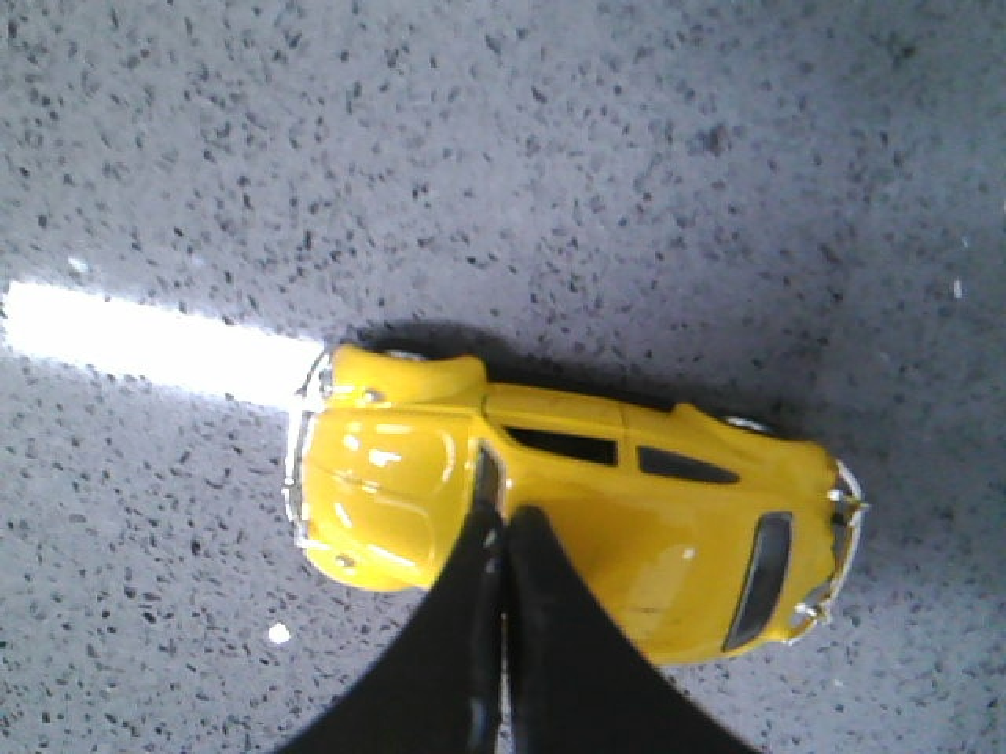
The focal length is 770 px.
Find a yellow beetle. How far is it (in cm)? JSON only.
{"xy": [708, 527], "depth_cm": 12.9}
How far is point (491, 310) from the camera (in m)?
0.159
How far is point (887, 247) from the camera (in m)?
0.154
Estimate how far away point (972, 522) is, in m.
0.162
